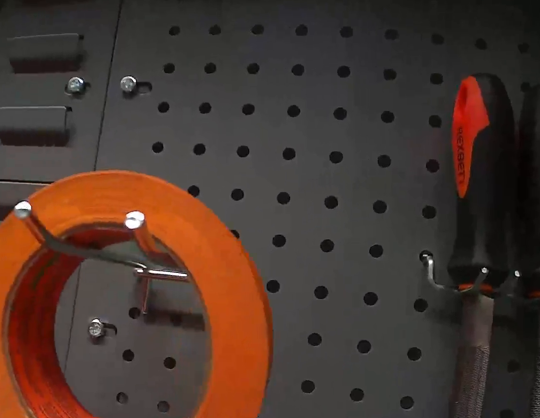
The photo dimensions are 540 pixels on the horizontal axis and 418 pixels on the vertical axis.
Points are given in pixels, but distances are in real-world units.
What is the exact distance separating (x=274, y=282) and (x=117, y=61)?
0.554 ft

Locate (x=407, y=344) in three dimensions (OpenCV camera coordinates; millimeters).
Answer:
(73, 68, 256)

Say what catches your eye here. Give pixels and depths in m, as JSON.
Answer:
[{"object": "two-prong hook", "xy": [135, 222], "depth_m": 0.125}, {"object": "pegboard", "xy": [361, 228], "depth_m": 0.271}, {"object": "orange roll", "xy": [117, 343], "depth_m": 0.258}]

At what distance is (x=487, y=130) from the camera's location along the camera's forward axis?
249 mm

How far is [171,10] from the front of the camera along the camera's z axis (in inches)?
12.08

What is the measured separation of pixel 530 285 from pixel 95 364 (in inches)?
9.03

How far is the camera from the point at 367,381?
0.25m

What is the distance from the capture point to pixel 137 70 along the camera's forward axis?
298 mm

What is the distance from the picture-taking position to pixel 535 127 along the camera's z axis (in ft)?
0.84

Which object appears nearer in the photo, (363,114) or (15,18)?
(363,114)

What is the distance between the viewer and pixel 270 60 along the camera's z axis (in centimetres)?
29.6

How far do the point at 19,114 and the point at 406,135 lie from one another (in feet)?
0.76

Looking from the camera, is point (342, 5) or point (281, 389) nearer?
point (281, 389)

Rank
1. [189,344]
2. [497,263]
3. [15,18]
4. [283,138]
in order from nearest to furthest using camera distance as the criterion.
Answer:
[497,263], [189,344], [283,138], [15,18]

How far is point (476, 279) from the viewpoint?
235 millimetres

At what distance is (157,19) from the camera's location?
30.5 cm

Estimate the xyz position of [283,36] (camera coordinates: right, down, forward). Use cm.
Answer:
(0.9, -10.1, 29.9)

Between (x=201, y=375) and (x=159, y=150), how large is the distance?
0.14 m
